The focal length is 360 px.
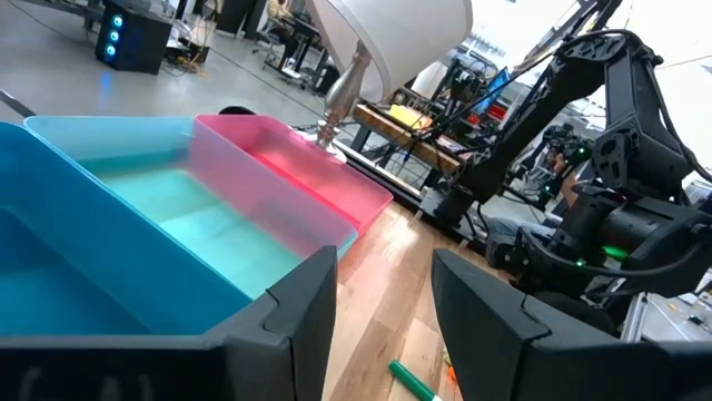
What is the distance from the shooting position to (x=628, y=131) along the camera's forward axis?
1.191 ft

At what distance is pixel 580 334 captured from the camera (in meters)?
0.060

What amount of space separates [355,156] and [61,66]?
9.298 ft

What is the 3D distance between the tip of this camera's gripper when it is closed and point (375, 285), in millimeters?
346

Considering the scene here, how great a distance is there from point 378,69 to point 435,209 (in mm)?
343

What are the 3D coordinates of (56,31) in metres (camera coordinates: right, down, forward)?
(-2.589, -1.474, 3.065)

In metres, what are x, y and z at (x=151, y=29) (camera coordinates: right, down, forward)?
(-1.755, -1.482, 3.041)

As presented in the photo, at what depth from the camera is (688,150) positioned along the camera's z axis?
14.23 inches

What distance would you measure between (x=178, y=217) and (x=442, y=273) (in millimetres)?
346

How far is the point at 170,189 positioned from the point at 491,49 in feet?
14.099

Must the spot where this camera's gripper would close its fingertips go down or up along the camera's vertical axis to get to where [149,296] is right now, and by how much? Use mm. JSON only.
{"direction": "down", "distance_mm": 46}

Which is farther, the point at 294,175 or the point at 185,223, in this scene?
the point at 294,175

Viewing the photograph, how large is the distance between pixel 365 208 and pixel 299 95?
483.6cm

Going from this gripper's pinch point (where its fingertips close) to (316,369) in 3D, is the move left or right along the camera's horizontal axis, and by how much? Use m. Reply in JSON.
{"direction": "left", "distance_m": 0.019}

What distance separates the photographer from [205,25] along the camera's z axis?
15.220 feet

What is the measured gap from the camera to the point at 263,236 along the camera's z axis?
414mm

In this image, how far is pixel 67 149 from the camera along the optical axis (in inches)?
12.30

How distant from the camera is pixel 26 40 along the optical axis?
262.1cm

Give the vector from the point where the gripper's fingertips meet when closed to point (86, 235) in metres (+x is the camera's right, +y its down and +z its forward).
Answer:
(-0.207, 0.004, 0.149)

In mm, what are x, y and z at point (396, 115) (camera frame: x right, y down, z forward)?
(226, -517, 2112)

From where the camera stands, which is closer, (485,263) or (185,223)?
(185,223)

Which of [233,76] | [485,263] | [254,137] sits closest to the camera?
[254,137]

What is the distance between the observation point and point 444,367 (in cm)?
37.6

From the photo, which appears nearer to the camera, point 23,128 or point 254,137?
point 23,128

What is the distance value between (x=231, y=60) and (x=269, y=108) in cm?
146.1

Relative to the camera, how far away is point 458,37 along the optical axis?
60.5 cm

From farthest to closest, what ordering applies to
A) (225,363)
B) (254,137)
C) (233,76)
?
(233,76)
(254,137)
(225,363)
